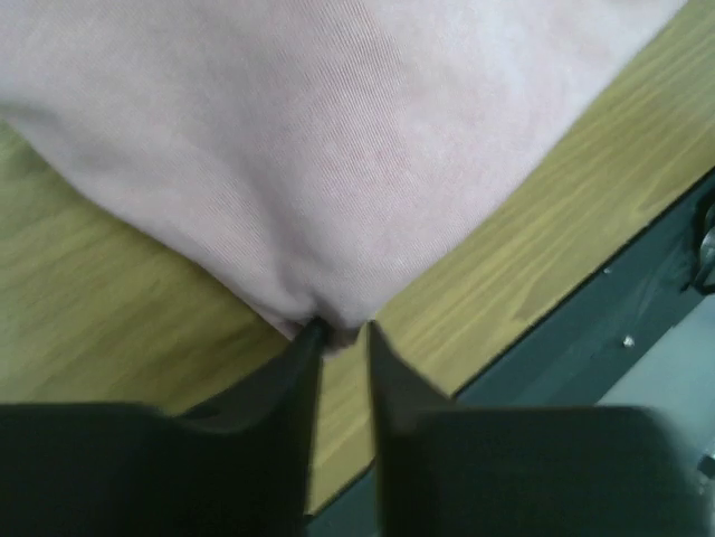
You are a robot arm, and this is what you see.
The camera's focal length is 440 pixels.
Checking: how far is the spot at pixel column 657, row 162 from my camera right now?
The depth is 9.8 in.

What depth would a depth sensor at the camera report for the spot at pixel column 404, row 157?
It's roughly 4.5 in from the lens.

The spot at pixel column 657, row 162 from the spot at pixel column 158, row 126, distance?
Around 10.5 in.

Straight-line distance, the spot at pixel column 124, row 82 to the spot at pixel column 161, row 102?
Roughly 0.3 in in a straight line.

